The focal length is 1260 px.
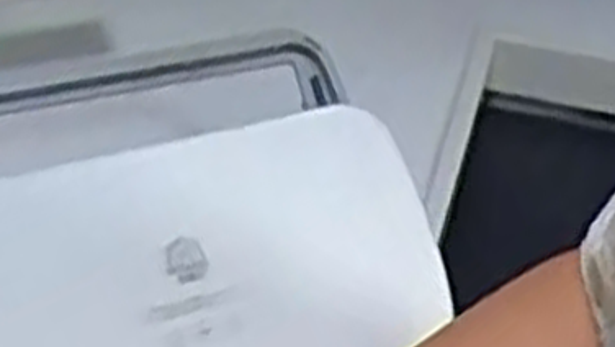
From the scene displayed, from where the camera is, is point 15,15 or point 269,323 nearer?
point 269,323

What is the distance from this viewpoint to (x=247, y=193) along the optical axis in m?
0.626

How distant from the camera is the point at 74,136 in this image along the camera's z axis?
2.278 feet

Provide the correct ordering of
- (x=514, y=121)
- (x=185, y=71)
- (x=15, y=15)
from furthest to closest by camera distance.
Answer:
(x=514, y=121), (x=15, y=15), (x=185, y=71)

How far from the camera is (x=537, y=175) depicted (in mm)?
918

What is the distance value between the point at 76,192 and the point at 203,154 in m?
0.067

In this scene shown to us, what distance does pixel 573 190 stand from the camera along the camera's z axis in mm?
925

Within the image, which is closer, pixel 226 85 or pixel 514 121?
pixel 226 85

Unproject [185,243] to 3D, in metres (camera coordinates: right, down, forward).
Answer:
(-0.060, 0.034, 0.614)

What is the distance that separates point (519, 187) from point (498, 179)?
1.7 cm

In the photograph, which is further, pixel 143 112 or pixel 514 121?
pixel 514 121

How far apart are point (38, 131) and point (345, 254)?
0.186 m

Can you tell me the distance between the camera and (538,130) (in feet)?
3.002

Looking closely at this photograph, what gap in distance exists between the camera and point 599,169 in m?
0.930

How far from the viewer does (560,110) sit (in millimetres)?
913

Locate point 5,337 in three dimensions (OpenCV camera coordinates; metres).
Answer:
(-0.137, 0.075, 0.564)

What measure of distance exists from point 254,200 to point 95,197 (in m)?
0.078

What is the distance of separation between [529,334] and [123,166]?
257 mm

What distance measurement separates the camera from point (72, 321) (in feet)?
1.907

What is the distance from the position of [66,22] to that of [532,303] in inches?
19.06

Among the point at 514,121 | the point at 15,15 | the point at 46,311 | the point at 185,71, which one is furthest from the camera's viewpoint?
the point at 514,121

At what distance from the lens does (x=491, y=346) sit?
43.7cm

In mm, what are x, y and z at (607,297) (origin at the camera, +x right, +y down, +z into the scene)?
(98, 40, 417)
